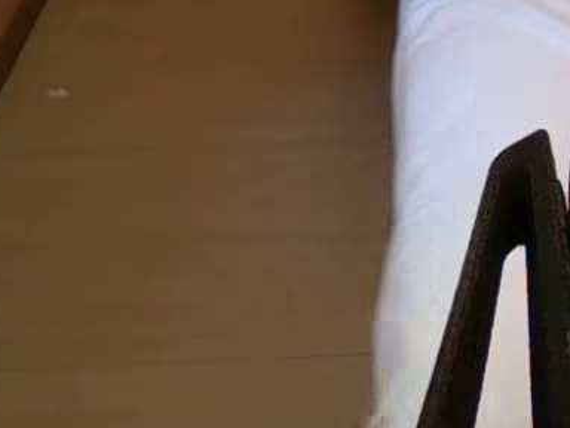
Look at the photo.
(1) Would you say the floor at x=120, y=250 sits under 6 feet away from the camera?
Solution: yes
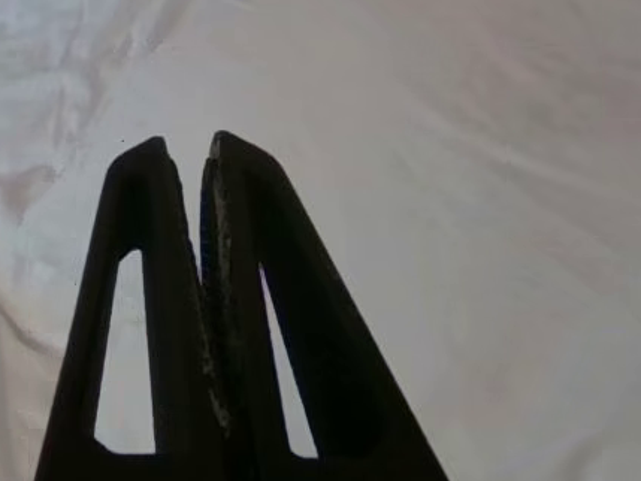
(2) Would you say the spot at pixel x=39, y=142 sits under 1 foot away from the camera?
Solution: no
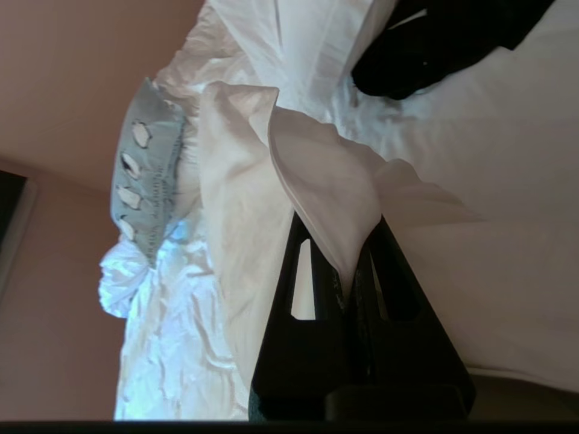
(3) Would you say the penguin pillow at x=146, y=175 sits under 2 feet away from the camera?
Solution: no
